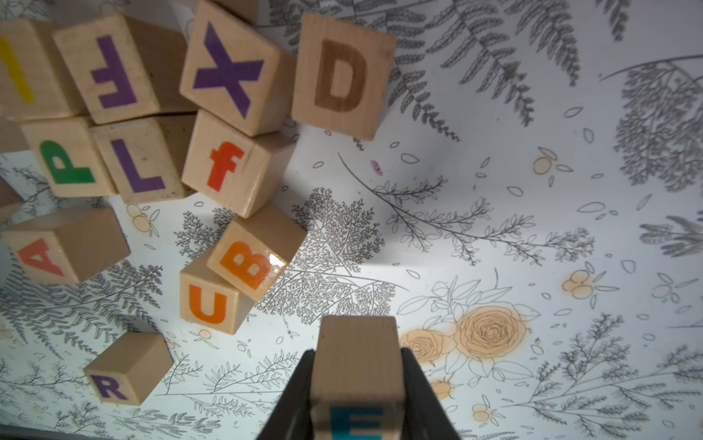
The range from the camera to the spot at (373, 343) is 8.7 centimeters.
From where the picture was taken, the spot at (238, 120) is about 8.9 centimeters away.
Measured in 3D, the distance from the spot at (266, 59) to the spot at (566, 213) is 14.1 centimeters.
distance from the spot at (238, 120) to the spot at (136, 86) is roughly 3.8 centimeters
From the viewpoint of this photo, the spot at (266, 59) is 8.1 centimeters away.
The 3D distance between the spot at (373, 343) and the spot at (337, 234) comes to 5.9 centimeters.
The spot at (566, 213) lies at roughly 11.7 centimeters from the camera.
